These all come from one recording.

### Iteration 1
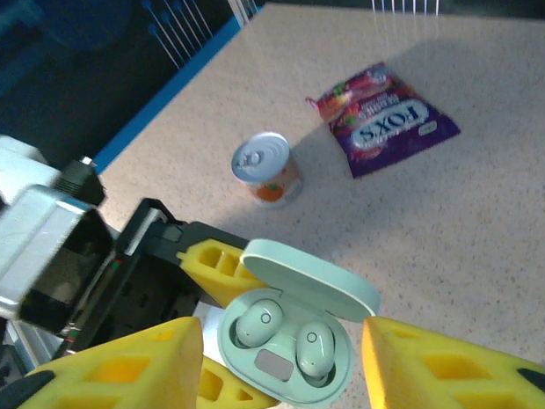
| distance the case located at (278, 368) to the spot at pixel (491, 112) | 41 cm |
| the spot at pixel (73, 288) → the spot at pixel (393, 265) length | 30 cm |
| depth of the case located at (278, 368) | 14 cm |

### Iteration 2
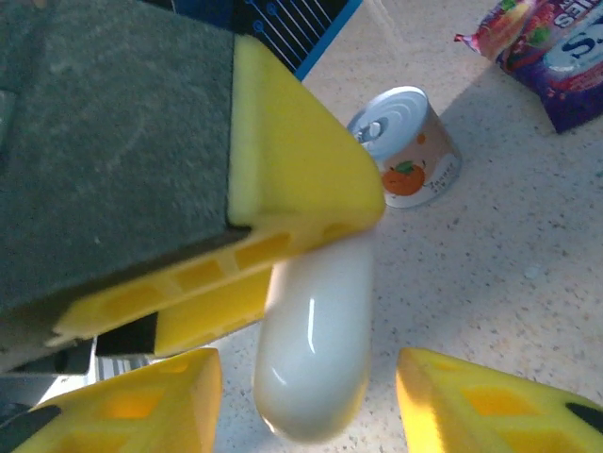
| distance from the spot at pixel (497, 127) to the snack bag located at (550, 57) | 6 cm |
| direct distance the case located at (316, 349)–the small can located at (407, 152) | 21 cm |
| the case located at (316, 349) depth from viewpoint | 7 cm |
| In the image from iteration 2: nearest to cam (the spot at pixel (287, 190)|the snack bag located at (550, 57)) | The spot at pixel (287, 190) |
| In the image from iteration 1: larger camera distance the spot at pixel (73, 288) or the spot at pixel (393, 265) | The spot at pixel (393, 265) |
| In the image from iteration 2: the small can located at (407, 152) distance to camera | 25 cm |
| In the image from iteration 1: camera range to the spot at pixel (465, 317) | 30 cm |
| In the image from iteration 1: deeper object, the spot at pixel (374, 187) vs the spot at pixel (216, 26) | The spot at pixel (216, 26) |
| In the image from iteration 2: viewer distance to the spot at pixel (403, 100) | 28 cm |
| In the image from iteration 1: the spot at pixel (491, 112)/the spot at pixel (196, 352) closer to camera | The spot at pixel (196, 352) |
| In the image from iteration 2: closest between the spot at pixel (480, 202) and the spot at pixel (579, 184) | The spot at pixel (579, 184) |
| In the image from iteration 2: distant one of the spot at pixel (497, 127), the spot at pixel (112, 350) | The spot at pixel (497, 127) |
